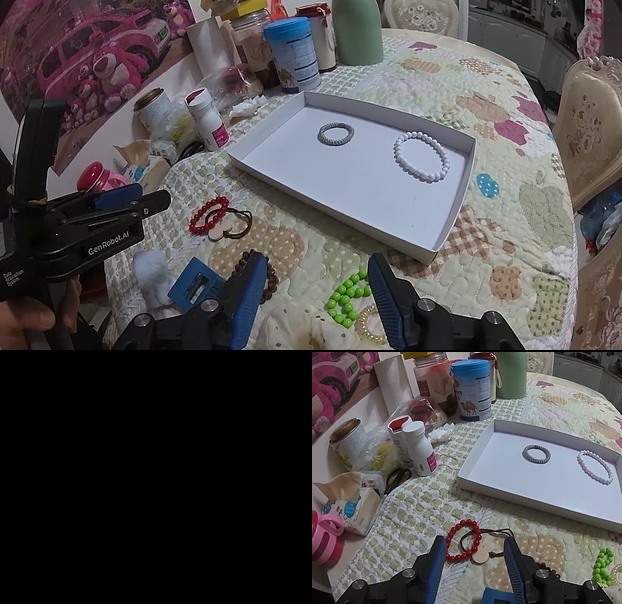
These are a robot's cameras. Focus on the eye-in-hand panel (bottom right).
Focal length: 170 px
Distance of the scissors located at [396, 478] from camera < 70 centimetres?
Yes.
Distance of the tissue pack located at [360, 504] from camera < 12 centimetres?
No.
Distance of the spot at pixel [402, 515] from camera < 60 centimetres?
Yes.
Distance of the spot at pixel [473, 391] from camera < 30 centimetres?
No.
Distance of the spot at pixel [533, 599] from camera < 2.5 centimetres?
No.
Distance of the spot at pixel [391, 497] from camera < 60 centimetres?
Yes.
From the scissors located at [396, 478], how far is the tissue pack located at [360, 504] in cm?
Roughly 10.3 centimetres.
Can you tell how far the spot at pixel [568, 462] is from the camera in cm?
Roughly 32.9 centimetres.
